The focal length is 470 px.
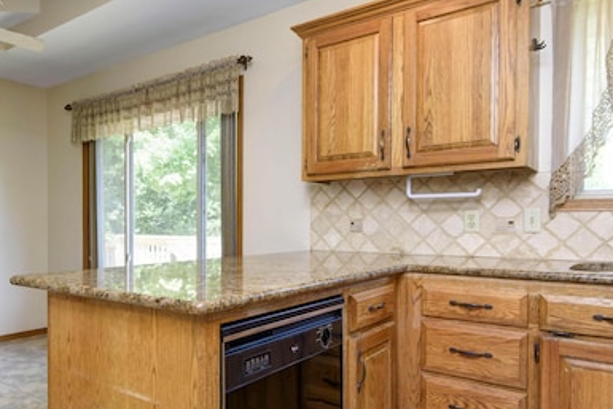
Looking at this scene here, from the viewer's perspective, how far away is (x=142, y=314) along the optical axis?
3.71ft

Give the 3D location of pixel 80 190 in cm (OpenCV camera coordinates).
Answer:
(-217, -14, 429)

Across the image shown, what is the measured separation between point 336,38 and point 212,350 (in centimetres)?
191

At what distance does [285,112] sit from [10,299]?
11.0 feet

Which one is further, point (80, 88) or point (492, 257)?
point (80, 88)

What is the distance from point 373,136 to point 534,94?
70 centimetres

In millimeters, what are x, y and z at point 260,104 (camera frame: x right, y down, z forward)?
(-327, -666, 3202)

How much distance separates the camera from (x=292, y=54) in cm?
310

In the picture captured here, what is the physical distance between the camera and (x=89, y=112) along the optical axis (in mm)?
4109

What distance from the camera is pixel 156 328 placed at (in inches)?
43.5

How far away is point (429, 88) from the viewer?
2.29m

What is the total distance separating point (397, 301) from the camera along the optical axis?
207cm

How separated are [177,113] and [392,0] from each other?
183cm

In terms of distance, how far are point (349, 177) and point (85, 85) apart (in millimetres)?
3116

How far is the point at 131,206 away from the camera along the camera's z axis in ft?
13.0

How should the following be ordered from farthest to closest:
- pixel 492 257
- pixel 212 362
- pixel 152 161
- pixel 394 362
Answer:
1. pixel 152 161
2. pixel 492 257
3. pixel 394 362
4. pixel 212 362

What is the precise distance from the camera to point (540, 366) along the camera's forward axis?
1805 millimetres

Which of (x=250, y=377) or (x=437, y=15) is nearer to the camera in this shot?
(x=250, y=377)

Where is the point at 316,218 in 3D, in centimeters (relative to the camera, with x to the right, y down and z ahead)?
(4, 9, 294)

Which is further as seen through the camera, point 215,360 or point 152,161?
point 152,161

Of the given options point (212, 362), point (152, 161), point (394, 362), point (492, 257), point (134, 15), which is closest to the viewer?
point (212, 362)

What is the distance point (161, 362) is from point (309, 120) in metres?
1.75

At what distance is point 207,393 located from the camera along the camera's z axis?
1039 millimetres
